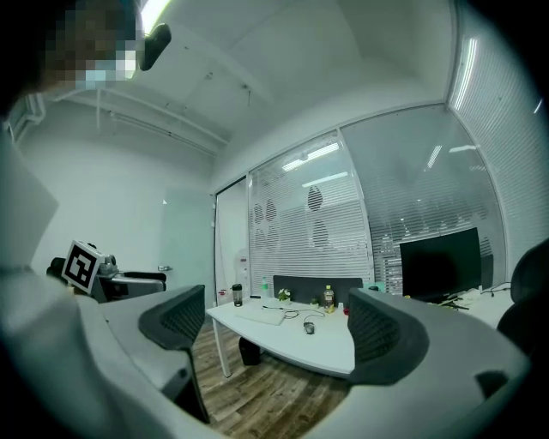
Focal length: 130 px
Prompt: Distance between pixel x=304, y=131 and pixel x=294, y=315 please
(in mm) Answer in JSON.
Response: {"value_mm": 1769}

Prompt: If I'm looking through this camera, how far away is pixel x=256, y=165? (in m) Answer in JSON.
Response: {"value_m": 1.626}

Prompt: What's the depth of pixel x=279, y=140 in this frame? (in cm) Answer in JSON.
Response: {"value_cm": 146.6}

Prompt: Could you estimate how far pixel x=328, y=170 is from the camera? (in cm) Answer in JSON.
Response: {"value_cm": 108.1}

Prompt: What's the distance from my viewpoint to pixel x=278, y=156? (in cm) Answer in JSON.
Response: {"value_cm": 144.6}

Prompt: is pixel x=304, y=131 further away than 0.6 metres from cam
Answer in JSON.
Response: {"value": true}

